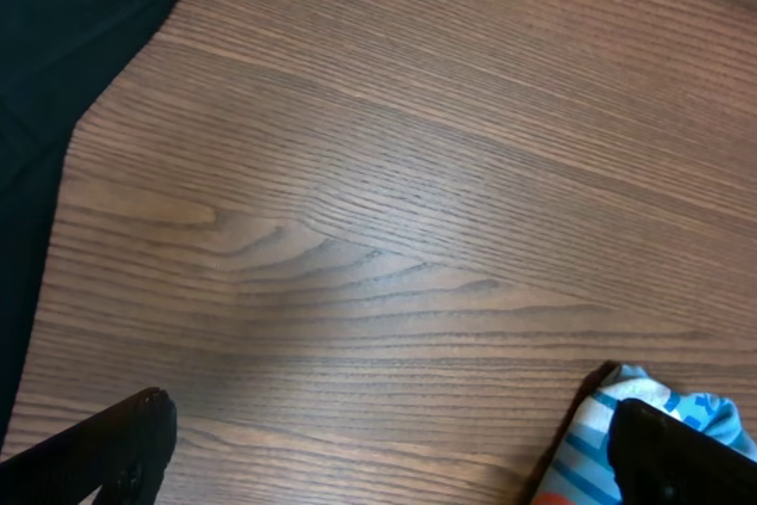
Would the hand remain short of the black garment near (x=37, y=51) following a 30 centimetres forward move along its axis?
No
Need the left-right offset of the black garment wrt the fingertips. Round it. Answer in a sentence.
The lateral move that lines the hand up with the black garment is 19 centimetres left.
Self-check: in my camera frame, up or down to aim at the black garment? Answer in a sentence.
To be aimed dead at the black garment, I should move in my camera view up.
